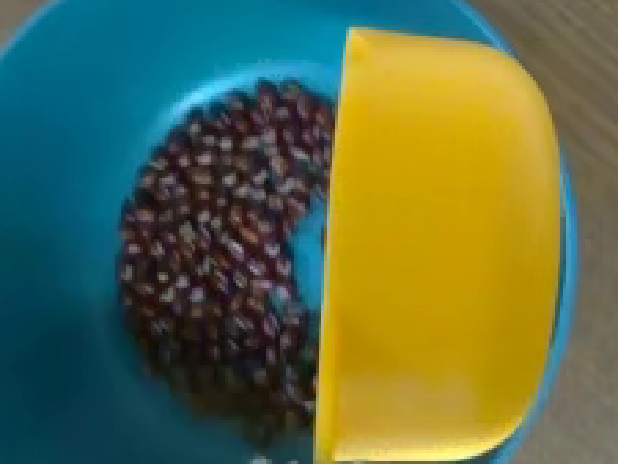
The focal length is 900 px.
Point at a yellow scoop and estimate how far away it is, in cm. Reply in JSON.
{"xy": [429, 242], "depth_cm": 9.4}
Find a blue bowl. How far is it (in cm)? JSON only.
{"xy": [20, 157], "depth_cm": 25.9}
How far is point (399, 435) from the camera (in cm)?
9.4
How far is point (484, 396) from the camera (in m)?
0.10
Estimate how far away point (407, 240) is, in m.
0.09
